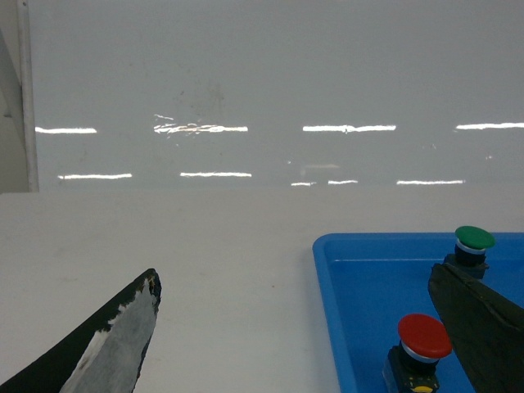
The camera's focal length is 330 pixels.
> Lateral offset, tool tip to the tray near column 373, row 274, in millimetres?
Lining my fingers up with the tray near column 373, row 274 takes a sideways move of 124 mm right.
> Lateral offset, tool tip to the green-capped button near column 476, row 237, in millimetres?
Lining my fingers up with the green-capped button near column 476, row 237 takes a sideways move of 217 mm right.
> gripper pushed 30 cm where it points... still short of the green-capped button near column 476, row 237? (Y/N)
N.
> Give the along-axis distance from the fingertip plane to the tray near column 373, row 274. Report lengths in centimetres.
The gripper's remaining advance to be level with the tray near column 373, row 274 is 23.7 cm.
